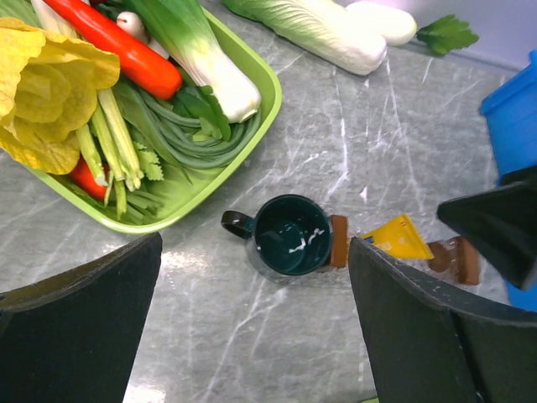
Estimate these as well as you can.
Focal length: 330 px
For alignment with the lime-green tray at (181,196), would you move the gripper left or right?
Left
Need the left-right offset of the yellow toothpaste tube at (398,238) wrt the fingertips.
Right: 130 mm
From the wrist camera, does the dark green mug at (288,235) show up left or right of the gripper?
Right
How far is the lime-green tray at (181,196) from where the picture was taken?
423 mm
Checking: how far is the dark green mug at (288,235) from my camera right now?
431 mm
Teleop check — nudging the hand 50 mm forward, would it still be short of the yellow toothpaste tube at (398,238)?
Yep
